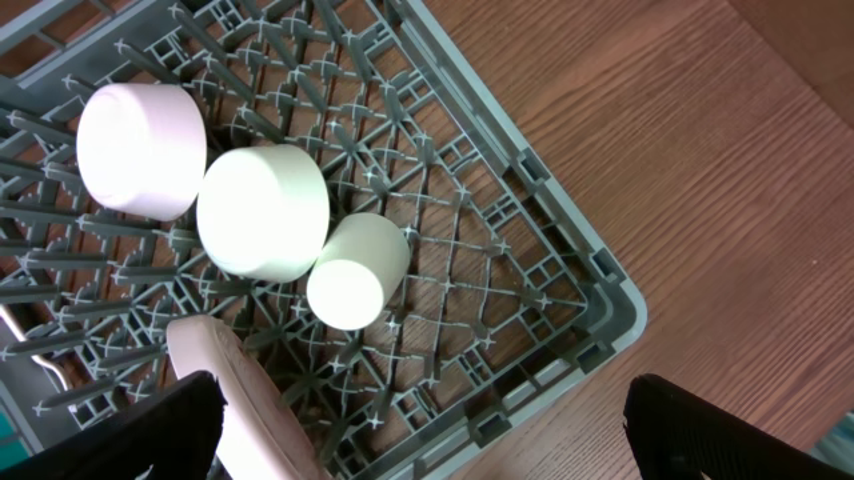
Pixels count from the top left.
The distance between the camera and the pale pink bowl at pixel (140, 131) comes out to 32.4 cm.
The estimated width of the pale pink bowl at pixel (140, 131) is 10.2 cm.
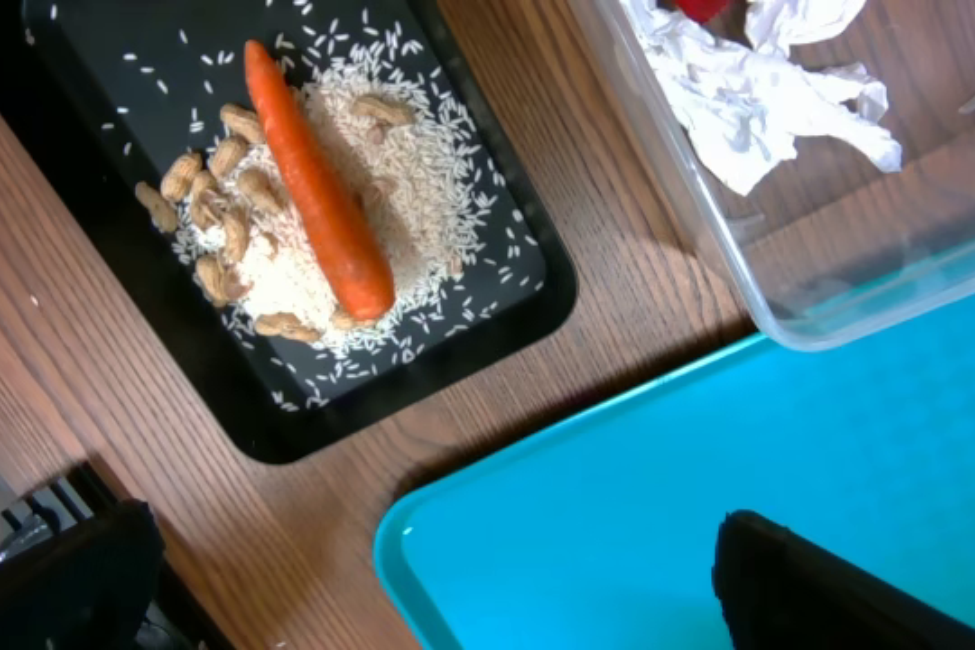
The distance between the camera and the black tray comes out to 28.2 cm.
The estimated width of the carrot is 2.3 cm.
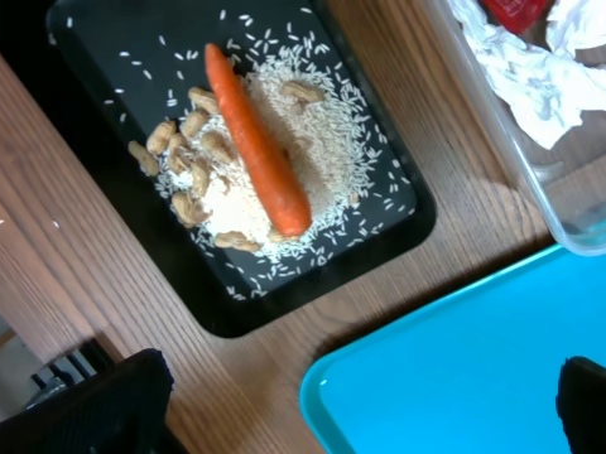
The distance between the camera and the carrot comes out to 26.4 cm.
